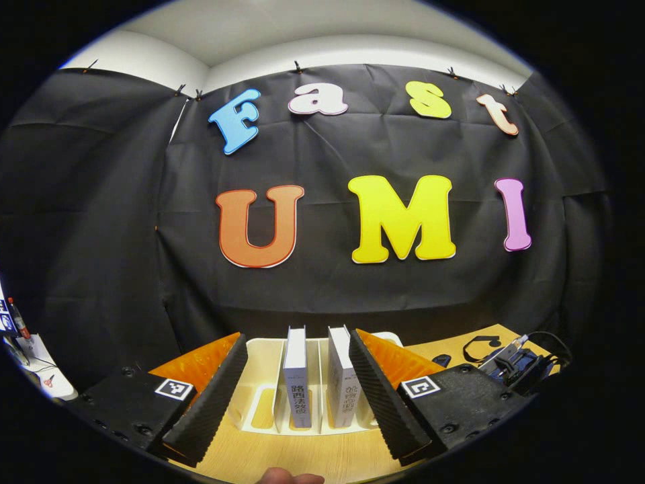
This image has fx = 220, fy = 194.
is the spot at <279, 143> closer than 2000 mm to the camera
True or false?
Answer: true
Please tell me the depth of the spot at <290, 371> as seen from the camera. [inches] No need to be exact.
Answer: Its depth is about 9 in.
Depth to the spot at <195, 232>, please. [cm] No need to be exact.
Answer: The spot at <195, 232> sits about 63 cm away.
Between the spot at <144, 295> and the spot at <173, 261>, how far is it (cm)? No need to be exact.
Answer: It comes to 19 cm.
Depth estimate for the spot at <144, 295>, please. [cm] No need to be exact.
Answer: I'd estimate 53 cm.
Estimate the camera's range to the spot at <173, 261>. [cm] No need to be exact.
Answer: The camera is 62 cm from the spot at <173, 261>.
